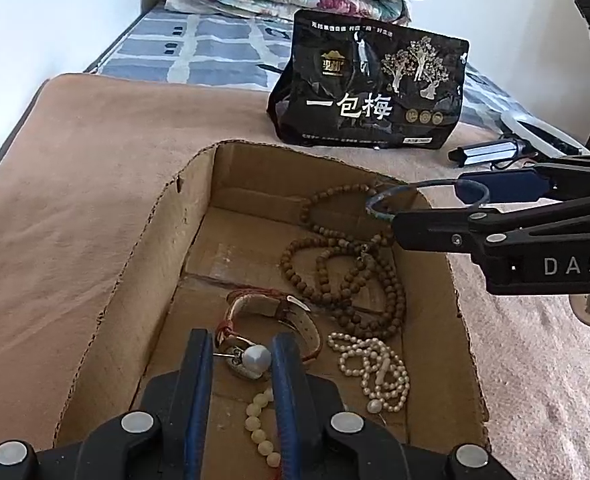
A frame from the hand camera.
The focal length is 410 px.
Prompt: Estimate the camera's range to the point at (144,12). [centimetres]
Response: 95.5cm

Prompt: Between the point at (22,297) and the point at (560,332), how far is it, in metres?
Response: 0.428m

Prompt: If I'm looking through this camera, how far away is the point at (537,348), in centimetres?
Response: 28.9cm

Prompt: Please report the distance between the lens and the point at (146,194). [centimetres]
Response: 32.9cm

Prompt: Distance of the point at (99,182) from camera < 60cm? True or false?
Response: True

